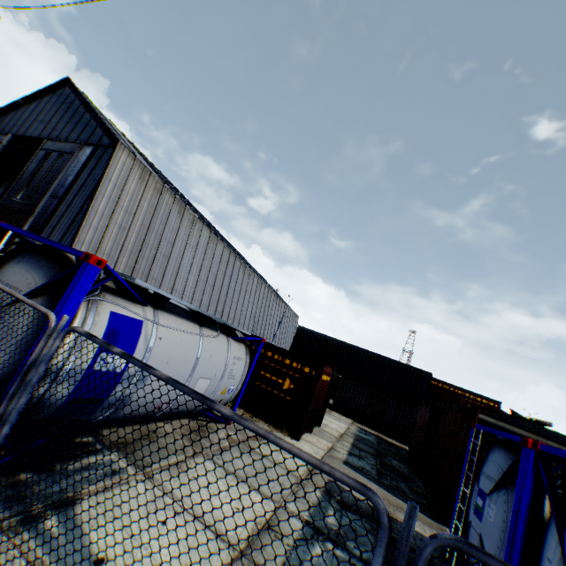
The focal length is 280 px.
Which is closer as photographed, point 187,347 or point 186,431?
point 187,347

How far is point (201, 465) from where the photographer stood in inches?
236

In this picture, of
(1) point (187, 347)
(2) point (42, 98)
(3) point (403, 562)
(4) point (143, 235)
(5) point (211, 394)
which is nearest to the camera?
(3) point (403, 562)

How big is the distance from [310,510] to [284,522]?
3.56 feet

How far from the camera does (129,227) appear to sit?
19719mm

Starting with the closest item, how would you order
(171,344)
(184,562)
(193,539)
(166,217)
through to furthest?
(184,562), (193,539), (171,344), (166,217)

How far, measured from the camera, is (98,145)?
64.0 ft

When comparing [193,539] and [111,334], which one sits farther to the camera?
[111,334]

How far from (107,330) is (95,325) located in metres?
0.23

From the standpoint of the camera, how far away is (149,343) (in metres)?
5.43

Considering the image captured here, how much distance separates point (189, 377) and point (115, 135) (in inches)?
786

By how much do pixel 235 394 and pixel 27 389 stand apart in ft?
22.8

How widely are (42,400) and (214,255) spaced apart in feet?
86.0

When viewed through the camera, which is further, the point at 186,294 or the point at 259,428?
the point at 186,294

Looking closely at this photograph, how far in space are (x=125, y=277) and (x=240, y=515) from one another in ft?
15.0

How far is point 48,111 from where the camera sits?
24.1 m

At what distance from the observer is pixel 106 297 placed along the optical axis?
4629 millimetres

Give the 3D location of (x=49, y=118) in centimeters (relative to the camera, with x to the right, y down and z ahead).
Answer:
(-1944, -1376, 2361)

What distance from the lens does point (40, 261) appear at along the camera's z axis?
4578 mm

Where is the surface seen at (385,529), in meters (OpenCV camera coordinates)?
(0.63, 1.52, 1.75)

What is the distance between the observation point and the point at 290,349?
27.4 meters

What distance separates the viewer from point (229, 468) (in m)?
6.39

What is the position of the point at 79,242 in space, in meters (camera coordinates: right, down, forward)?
(-11.91, -2.35, 16.53)
